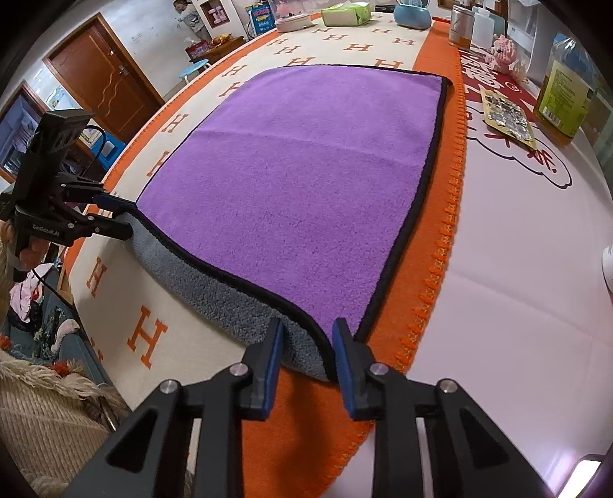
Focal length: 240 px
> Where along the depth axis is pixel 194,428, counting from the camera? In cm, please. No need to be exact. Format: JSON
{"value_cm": 12}
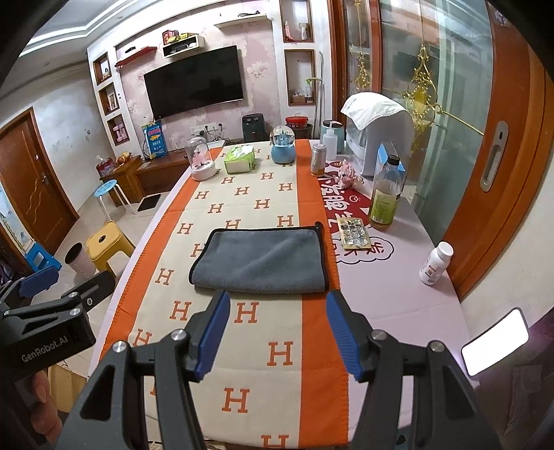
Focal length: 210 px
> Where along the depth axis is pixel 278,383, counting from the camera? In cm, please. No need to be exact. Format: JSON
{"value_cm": 30}
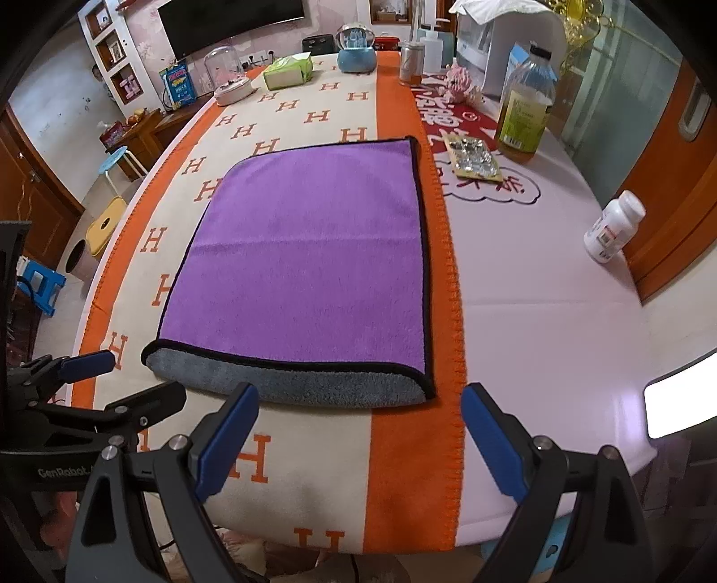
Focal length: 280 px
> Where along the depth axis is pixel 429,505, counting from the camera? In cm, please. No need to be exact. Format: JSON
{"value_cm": 18}
